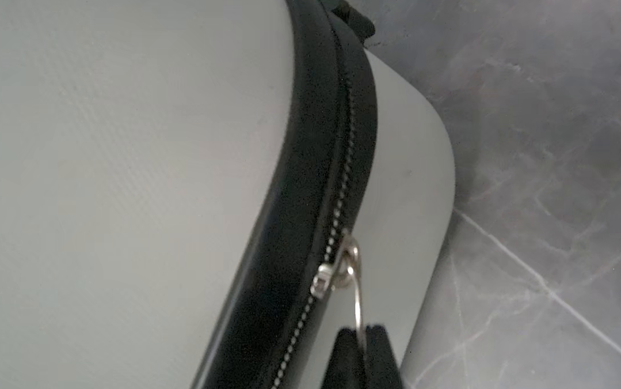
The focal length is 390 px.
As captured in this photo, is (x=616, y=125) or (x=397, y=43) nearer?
(x=616, y=125)

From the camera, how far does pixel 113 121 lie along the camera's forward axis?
7.4 cm

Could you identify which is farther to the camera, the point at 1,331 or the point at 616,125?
the point at 616,125

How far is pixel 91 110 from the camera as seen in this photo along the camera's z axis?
72 millimetres

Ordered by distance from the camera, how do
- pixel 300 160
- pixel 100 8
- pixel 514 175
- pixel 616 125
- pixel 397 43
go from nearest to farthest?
pixel 100 8, pixel 300 160, pixel 616 125, pixel 514 175, pixel 397 43

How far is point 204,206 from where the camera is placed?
3.35 inches

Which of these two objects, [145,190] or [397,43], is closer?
[145,190]

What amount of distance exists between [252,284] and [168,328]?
0.018 meters

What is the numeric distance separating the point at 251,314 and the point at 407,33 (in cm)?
17.3

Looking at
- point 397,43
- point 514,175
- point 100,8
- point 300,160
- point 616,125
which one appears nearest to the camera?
point 100,8

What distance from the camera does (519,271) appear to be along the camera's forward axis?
0.508ft

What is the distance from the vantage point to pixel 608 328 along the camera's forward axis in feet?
0.434

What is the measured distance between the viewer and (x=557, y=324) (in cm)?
14.4

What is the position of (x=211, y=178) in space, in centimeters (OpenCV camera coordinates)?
(-2.0, -0.4, 8.5)

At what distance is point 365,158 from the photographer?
10.5cm

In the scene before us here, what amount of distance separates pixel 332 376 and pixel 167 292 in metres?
0.036

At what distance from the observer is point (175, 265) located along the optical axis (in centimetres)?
8.5

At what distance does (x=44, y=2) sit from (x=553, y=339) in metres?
0.176

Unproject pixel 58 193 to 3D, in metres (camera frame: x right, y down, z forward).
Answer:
(-0.042, -0.001, 0.072)

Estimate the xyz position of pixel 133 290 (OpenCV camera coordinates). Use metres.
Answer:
(-0.033, 0.016, 0.083)

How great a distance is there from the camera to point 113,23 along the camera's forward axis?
0.072 meters

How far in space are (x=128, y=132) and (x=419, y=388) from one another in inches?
6.47
